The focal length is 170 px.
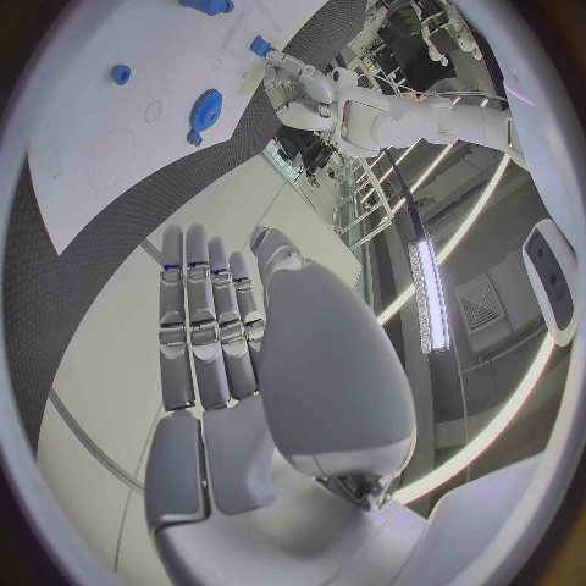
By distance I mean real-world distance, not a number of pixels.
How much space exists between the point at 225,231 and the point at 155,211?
3.156 feet

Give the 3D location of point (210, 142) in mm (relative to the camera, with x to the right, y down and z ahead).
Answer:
(-150, -235, 251)

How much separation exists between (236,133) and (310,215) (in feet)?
3.532

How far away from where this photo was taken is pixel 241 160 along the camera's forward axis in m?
0.490

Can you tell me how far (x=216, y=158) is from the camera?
327 millimetres

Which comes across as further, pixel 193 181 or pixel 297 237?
pixel 297 237

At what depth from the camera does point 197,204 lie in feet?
3.478

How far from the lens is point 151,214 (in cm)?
23.3

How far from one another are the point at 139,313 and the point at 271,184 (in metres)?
1.227

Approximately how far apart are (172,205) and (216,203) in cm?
94.5

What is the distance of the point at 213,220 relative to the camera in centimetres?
111.0

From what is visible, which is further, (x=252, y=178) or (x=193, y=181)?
(x=252, y=178)

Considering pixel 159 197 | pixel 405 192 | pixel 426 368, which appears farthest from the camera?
pixel 426 368

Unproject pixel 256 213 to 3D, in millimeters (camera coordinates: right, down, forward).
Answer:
(-237, -495, 1218)

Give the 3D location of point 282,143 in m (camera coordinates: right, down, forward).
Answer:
(-0.052, -1.277, 1.498)

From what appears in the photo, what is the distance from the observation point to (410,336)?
7.044 feet

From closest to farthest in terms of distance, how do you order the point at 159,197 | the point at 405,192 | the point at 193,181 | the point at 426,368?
the point at 159,197 → the point at 193,181 → the point at 405,192 → the point at 426,368

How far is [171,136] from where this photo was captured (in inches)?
5.89

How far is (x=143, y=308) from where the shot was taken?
857 mm

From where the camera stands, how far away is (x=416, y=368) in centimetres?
193.4

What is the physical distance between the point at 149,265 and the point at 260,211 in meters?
0.885

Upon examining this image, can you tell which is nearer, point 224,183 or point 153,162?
point 153,162

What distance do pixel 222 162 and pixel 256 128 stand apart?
13.2 centimetres
